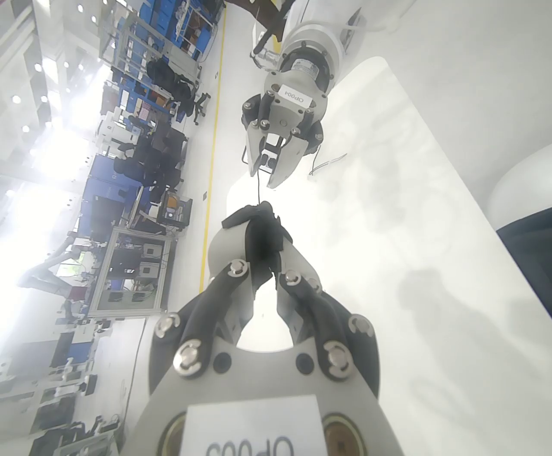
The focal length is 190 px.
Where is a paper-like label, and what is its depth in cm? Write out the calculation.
Position in the image: (295, 95)
Endpoints: (279, 89), (310, 104)
Apparent size = sqrt((310 - 279)^2 + (104 - 89)^2) = 34 px
Real size ≈ 3.8 cm
Depth = focal length * real size / apparent size = 190 * 3.8 / 34 = 21.2 cm
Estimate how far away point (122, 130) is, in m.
4.00
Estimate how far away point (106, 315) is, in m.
2.48
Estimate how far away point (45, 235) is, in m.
4.83
